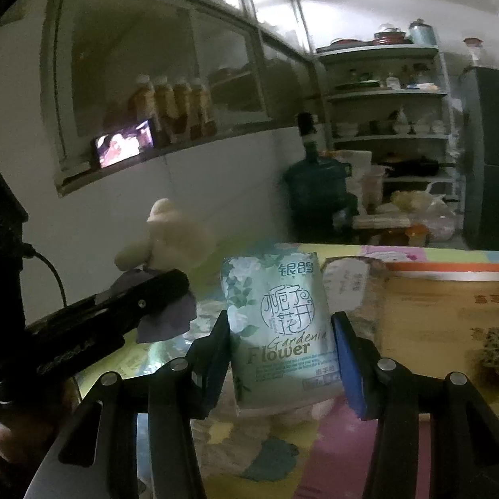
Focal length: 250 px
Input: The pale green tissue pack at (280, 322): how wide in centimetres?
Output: About 4.4 cm across.
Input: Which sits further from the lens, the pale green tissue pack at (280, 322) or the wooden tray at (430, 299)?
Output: I think the wooden tray.
